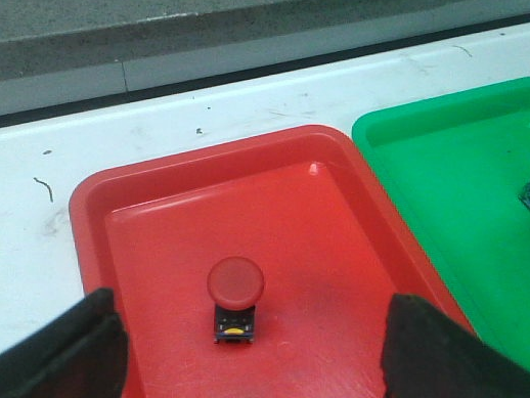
Does a 2 cm opening suffice to grasp the red button across its width? Answer: No.
Quick one: depth of the red button? I need it in centimetres. Just the number. Answer: 33
